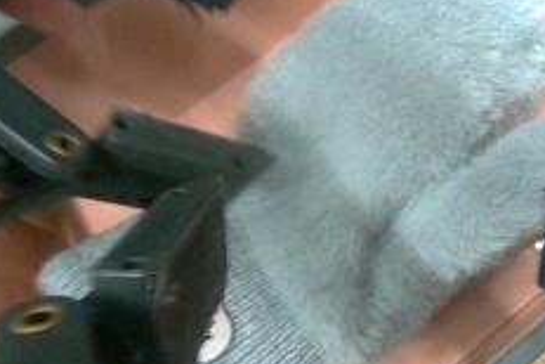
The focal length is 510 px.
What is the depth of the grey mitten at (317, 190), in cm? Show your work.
True span ≈ 9.1 cm
Edge pixels: (249, 108), (425, 321)
Apparent span = √((425 - 249)² + (321 - 108)²) = 276 px
Distance = focal length × true span / apparent span = 510 × 9.1 / 276 = 16.8 cm
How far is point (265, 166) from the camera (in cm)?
16.1
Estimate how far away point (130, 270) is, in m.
0.068
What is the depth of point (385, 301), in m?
0.157
